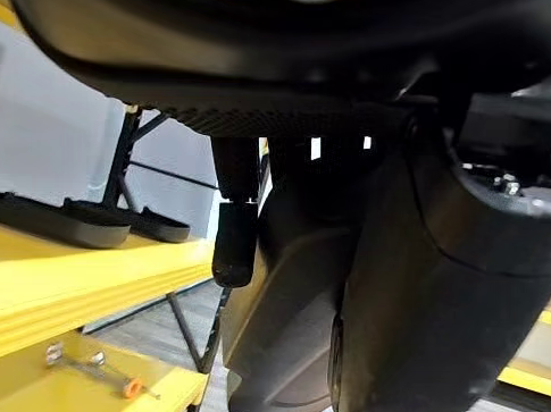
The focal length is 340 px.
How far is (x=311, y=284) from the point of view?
95 millimetres

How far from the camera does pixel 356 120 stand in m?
0.07

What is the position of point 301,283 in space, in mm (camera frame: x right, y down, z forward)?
(7, 22, 96)

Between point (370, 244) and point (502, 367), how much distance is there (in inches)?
1.48

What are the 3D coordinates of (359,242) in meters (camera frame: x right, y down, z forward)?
(0.020, 0.009, 0.082)

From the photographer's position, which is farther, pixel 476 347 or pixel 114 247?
pixel 114 247

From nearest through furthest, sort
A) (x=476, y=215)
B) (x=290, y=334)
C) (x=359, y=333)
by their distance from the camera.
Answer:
(x=476, y=215), (x=359, y=333), (x=290, y=334)

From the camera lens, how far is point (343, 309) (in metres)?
0.09

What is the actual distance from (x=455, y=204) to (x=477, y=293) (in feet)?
0.06

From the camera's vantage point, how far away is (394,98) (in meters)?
0.06

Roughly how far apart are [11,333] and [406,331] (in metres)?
0.39

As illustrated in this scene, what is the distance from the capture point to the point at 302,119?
7.2cm

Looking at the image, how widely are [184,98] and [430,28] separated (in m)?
0.04

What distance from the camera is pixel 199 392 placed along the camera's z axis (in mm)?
918

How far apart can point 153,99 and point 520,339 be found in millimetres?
86

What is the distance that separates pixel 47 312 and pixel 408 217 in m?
0.41

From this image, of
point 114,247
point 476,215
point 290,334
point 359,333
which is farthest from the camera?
point 114,247

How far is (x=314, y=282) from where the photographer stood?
0.310 feet

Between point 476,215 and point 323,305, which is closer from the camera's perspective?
point 476,215

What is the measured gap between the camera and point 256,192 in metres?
0.13

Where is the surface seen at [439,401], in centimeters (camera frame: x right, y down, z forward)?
(3.6, 4.4, 7.3)

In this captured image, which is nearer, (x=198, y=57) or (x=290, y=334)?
(x=198, y=57)

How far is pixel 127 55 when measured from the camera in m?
0.06
